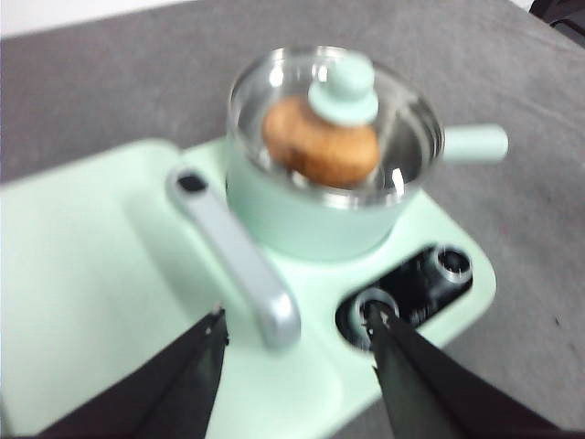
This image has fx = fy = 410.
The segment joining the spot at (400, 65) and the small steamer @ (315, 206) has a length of 43.3 centimetres.
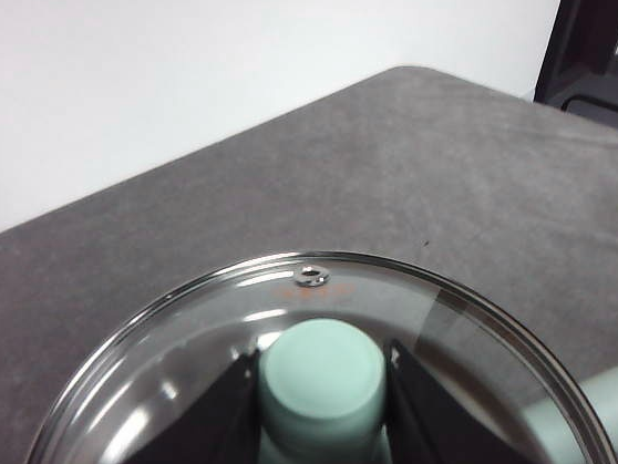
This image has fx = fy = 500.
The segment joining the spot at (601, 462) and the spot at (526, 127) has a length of 59.8 centimetres.
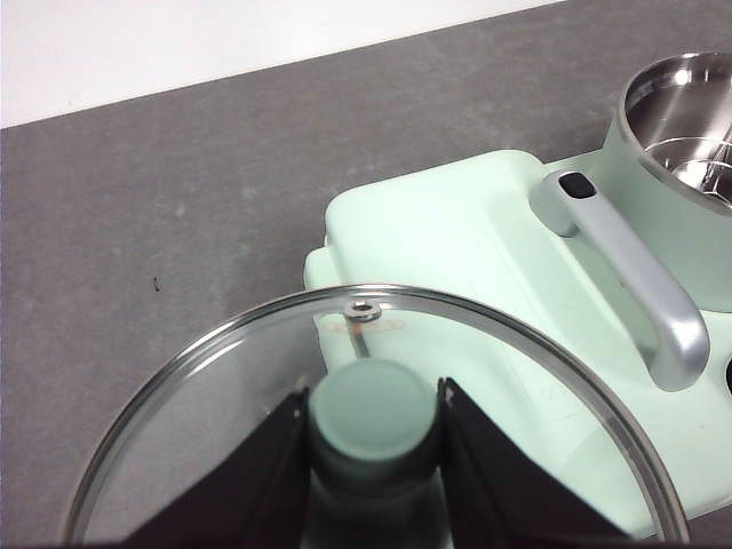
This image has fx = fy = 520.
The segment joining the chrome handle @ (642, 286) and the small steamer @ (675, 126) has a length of 15.5 centimetres.
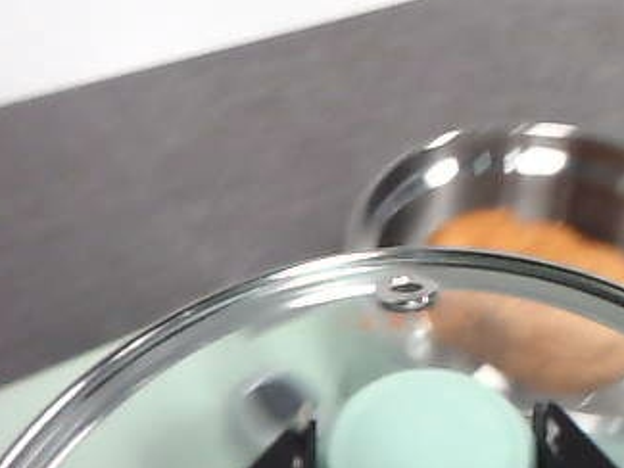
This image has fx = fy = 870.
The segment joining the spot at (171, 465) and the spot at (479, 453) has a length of 7.6 centimetres.
